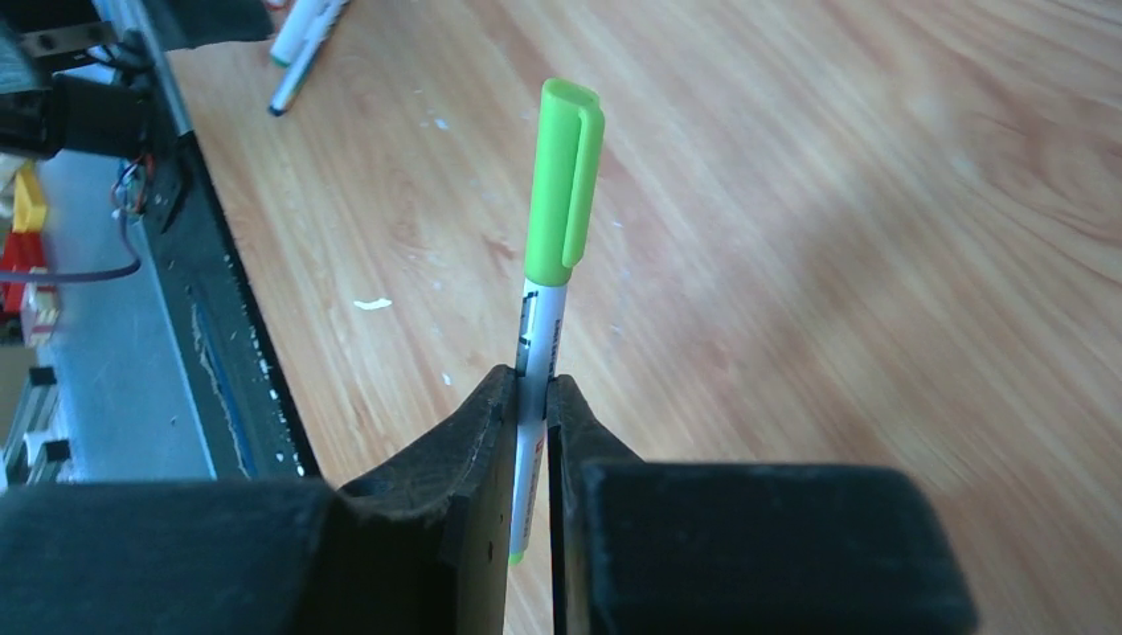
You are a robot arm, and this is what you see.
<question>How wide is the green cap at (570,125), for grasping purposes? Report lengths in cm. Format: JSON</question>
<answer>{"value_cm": 1.2}</answer>
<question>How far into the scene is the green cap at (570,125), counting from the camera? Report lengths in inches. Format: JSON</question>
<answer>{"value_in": 4.2}</answer>
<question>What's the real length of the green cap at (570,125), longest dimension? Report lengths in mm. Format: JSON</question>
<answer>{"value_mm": 41}</answer>
